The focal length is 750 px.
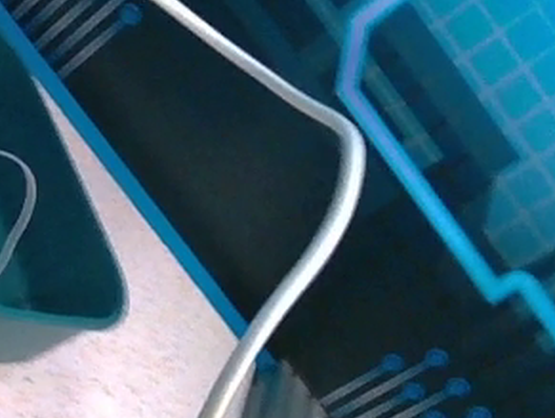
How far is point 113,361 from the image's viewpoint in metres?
0.483

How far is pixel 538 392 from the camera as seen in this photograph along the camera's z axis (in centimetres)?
75.3

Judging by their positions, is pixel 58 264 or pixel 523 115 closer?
pixel 58 264

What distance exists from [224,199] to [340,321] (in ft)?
0.549

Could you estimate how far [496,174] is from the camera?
0.705 m

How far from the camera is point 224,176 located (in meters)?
0.729

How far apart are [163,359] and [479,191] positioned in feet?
1.106

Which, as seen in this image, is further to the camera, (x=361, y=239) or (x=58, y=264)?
(x=361, y=239)

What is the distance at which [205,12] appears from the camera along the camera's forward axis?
692 millimetres

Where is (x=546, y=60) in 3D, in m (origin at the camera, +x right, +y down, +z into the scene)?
(0.225, -0.126, 0.676)

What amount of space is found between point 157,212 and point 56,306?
31.7 centimetres

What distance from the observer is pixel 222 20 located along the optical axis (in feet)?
2.269

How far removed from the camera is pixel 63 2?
700 millimetres

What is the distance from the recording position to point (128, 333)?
52.4 centimetres

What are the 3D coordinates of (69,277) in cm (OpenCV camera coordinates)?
(-12.3, 4.1, 42.9)

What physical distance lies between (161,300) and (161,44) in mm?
252

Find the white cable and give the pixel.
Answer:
(359, 163)

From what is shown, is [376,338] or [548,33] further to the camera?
[376,338]
